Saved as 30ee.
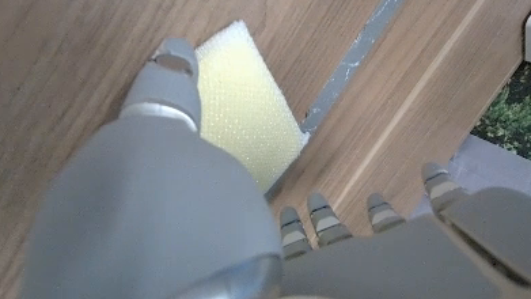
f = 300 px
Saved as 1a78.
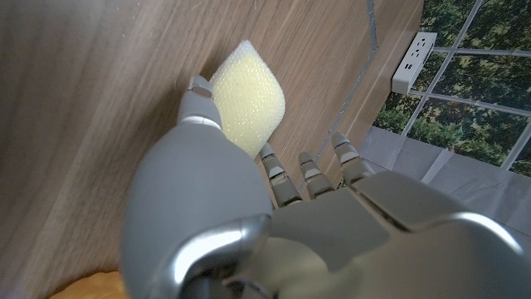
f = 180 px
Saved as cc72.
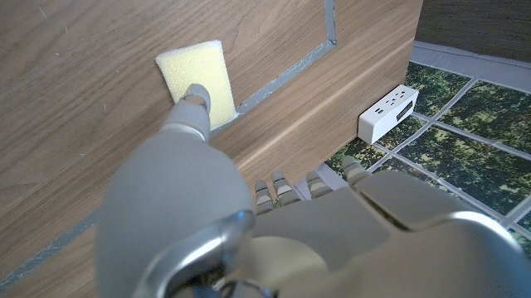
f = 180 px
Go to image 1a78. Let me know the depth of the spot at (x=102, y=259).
164 mm.
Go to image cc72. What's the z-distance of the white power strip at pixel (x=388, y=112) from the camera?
435 mm.
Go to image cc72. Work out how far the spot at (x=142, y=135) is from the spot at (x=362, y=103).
455 mm.
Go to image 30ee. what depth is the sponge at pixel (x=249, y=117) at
190 mm.
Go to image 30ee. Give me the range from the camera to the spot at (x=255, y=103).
187 mm.
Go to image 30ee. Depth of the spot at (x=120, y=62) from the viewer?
155 mm.
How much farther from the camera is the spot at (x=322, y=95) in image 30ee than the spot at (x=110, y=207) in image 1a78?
80 mm.
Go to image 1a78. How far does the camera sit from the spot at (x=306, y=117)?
307 mm.
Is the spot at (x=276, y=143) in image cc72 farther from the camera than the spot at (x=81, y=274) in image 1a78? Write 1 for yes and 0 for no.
1
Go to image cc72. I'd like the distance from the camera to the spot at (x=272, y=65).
282 mm.
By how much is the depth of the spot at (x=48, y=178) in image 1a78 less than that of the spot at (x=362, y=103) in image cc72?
326 mm.
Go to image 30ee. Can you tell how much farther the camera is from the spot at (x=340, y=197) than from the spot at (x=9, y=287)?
129 mm.
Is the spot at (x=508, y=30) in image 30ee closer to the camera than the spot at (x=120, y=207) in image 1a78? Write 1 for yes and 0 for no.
0
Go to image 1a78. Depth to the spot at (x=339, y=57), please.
301 mm.
